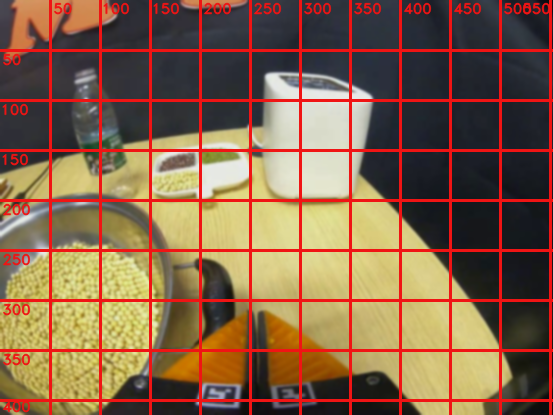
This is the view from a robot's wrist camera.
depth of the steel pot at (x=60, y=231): 22.8 centimeters
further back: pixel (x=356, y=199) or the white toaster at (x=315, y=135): pixel (x=356, y=199)
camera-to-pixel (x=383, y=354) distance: 17.5 centimeters
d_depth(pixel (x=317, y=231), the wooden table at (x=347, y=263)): 4.2 centimeters
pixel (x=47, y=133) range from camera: 48.0 centimeters
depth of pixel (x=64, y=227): 22.9 centimeters
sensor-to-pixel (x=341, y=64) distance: 61.5 centimeters
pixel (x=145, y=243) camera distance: 21.0 centimeters
